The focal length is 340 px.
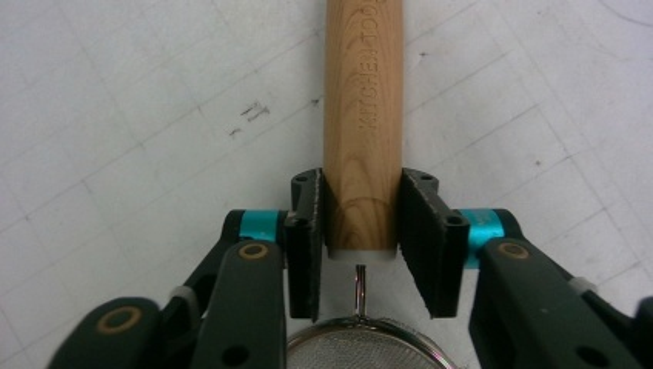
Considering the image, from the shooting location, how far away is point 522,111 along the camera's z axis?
10.7cm

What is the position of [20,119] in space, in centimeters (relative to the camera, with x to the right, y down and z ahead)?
(-10.7, -2.3, 11.6)

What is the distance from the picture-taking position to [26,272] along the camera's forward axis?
115 millimetres

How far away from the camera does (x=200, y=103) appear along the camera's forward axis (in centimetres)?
11.3

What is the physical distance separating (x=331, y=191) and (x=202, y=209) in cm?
4.9

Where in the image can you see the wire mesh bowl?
(362, 354)

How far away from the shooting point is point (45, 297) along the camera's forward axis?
115 mm

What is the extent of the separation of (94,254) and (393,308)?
4.04 inches

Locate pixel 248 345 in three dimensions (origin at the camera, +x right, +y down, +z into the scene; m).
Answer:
(-0.011, 0.022, 0.046)

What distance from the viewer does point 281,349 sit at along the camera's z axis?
0.046 meters

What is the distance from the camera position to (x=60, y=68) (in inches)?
4.56

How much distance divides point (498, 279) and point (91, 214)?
0.124m

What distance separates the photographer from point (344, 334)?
0.087 m

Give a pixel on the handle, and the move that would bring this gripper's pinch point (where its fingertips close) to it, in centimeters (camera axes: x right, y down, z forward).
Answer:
(362, 93), offset (0.1, -3.0, -2.5)

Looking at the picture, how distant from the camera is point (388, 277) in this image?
0.356ft

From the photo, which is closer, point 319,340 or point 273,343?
point 273,343

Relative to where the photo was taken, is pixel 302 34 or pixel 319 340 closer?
pixel 319 340

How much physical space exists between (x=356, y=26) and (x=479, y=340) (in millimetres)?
80
